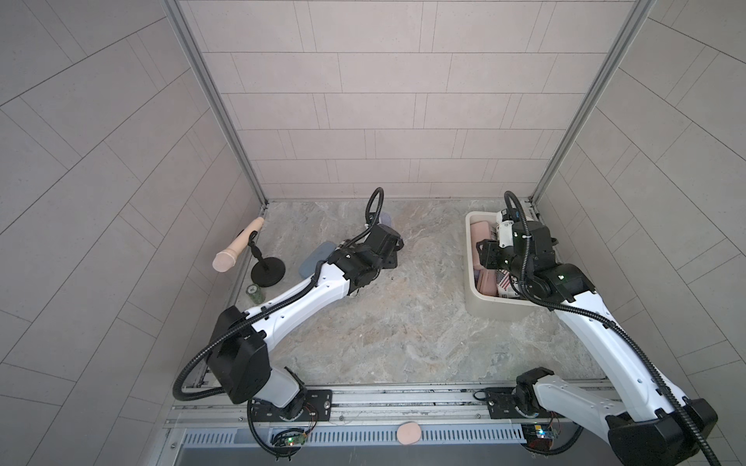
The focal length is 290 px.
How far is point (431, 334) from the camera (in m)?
0.86
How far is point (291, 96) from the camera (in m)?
0.92
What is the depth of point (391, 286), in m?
0.96
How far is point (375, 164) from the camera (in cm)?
112.9
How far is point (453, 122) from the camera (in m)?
1.00
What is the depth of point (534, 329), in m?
0.87
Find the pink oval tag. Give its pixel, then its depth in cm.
(408, 432), 68.4 cm
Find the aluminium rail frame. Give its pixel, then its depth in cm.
(363, 414), 72.9 cm
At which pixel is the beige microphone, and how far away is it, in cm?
(224, 260), 72.9 cm
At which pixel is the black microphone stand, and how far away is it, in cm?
(267, 272), 97.0 cm
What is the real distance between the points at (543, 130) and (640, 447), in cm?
91.7
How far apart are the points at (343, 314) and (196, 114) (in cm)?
75.2
